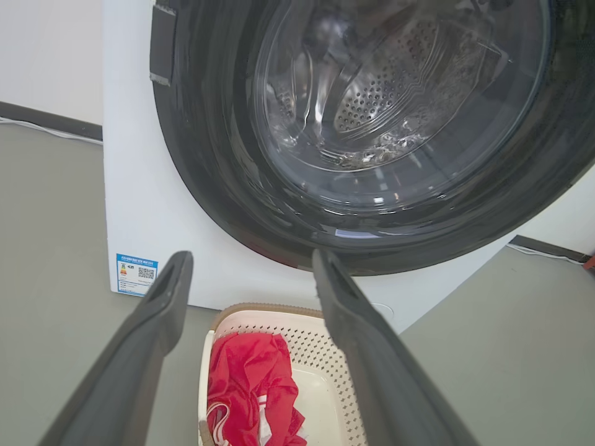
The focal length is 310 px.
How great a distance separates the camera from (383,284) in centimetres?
56.9

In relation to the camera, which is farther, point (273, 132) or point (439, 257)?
point (439, 257)

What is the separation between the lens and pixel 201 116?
30.8 centimetres

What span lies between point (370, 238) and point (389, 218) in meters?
0.038

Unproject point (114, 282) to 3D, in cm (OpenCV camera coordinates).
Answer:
(-34.1, 11.2, 52.4)

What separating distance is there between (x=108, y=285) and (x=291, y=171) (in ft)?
1.466

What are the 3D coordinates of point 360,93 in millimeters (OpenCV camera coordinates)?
(75, -157, 372)

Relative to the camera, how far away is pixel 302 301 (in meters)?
0.598

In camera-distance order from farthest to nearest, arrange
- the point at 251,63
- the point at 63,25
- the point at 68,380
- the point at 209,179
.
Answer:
1. the point at 63,25
2. the point at 68,380
3. the point at 209,179
4. the point at 251,63

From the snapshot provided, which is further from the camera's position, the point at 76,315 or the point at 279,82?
the point at 76,315

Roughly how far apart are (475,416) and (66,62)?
124.2 centimetres

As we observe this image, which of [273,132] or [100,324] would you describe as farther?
[100,324]

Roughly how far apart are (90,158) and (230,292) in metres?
0.586

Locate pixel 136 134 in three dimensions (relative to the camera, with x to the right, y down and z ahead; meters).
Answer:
(-0.192, -0.106, 0.333)

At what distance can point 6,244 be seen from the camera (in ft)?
1.740

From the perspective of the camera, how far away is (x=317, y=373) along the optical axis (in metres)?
0.597

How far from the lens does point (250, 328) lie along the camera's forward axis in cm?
51.6

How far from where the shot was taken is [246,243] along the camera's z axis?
43.6cm

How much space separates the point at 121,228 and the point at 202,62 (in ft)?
0.965

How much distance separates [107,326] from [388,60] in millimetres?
606

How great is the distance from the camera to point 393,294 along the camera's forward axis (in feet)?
1.950

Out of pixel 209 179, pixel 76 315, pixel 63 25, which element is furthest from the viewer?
pixel 63 25

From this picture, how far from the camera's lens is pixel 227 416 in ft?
1.383
